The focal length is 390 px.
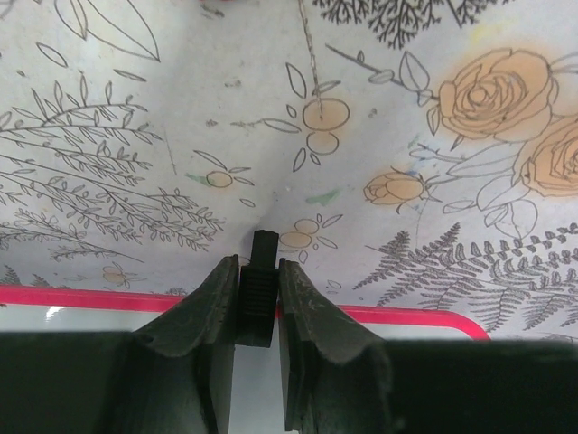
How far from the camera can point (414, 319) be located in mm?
156

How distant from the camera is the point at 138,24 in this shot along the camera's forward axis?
0.09 metres

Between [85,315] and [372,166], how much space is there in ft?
0.38

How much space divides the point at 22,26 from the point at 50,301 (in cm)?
9.2

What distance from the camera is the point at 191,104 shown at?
0.343 feet

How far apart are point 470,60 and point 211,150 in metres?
0.07

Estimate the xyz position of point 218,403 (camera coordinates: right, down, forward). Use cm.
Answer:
(-1.7, 4.5, 9.2)

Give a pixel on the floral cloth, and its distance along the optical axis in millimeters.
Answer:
(110, 136), 114 millimeters

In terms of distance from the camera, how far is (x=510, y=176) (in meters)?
0.12

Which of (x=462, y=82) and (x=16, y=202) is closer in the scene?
(x=462, y=82)

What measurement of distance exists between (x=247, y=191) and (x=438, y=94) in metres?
0.07

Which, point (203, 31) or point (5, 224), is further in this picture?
point (5, 224)

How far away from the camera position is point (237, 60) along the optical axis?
0.09 meters

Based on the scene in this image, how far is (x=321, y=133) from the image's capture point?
112mm

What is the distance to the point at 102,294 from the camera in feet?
0.46

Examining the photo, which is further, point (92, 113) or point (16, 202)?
point (16, 202)

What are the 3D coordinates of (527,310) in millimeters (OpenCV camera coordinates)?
(122, 48, 203)

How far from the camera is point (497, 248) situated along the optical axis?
0.16 m
